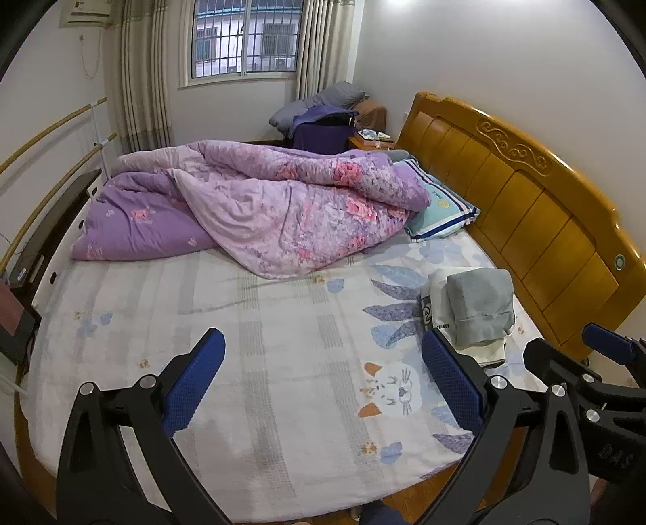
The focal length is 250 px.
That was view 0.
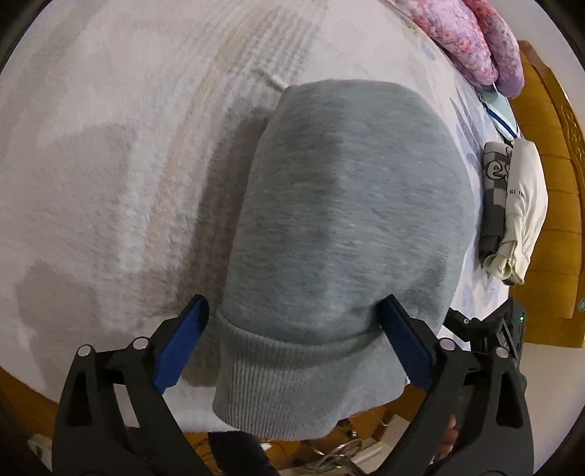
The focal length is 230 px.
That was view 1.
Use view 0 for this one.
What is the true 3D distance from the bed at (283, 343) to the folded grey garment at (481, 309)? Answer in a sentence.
The 3D distance between the bed at (283, 343) and the folded grey garment at (481, 309) comes to 0.574 m.
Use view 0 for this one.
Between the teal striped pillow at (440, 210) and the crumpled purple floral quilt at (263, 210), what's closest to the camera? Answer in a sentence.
Of the teal striped pillow at (440, 210) and the crumpled purple floral quilt at (263, 210), nearest the camera position is the crumpled purple floral quilt.
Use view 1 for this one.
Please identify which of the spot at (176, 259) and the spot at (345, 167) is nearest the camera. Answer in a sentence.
Of the two, the spot at (176, 259) and the spot at (345, 167), the one nearest the camera is the spot at (345, 167).
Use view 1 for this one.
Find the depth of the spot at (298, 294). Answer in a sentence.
From the lens, the spot at (298, 294) is about 0.083 m away.
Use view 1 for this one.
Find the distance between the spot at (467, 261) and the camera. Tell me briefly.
The depth of the spot at (467, 261) is 0.336 m.
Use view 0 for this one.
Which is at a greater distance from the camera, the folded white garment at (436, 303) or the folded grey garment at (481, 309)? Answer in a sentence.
Of the folded white garment at (436, 303) and the folded grey garment at (481, 309), the one farther from the camera is the folded white garment.
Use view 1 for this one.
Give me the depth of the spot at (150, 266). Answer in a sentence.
The distance between the lens and the spot at (150, 266) is 0.104 m.
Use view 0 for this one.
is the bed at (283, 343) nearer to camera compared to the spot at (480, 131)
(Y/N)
Y
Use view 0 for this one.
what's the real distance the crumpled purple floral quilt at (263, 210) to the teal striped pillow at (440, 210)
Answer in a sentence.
As the crow flies, the crumpled purple floral quilt at (263, 210) to the teal striped pillow at (440, 210) is 0.791 m.
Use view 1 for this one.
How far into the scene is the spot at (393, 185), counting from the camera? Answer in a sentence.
The camera is separated from the spot at (393, 185) by 0.092 m.
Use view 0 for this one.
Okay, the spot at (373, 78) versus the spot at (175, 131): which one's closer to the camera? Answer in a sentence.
In the comparison between the spot at (373, 78) and the spot at (175, 131), the closer to the camera is the spot at (373, 78).
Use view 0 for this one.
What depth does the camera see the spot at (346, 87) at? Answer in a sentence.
Relative to the camera, the spot at (346, 87) sits at a depth of 2.106 m.
